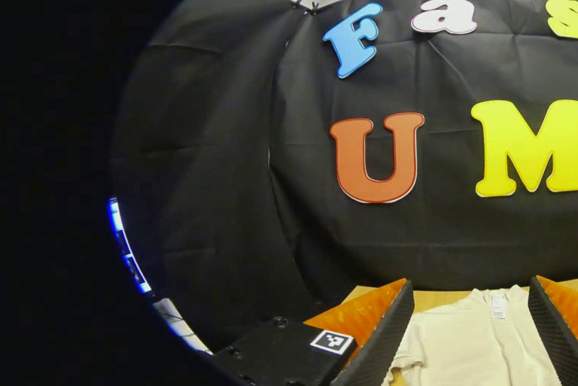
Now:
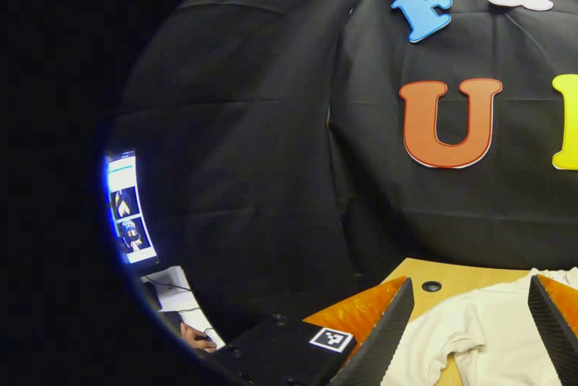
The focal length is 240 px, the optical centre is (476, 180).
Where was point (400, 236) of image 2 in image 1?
[346, 266]
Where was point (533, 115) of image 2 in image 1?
[455, 146]
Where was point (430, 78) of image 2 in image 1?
[357, 115]
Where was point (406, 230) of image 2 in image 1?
[350, 261]
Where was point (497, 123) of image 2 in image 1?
[422, 156]
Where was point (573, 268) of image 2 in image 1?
[514, 286]
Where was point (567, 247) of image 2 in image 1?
[503, 267]
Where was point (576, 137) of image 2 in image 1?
[497, 164]
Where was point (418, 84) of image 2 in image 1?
[346, 123]
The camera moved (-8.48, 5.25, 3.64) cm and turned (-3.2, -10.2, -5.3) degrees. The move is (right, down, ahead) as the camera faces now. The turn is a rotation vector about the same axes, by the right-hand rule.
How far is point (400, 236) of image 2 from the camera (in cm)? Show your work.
Same point in image 1: (346, 266)
Lens distortion: too large to triangulate
Depth ~ 73.6 cm
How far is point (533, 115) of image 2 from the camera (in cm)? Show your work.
Same point in image 1: (455, 146)
Lens distortion: too large to triangulate
Depth ~ 60.1 cm
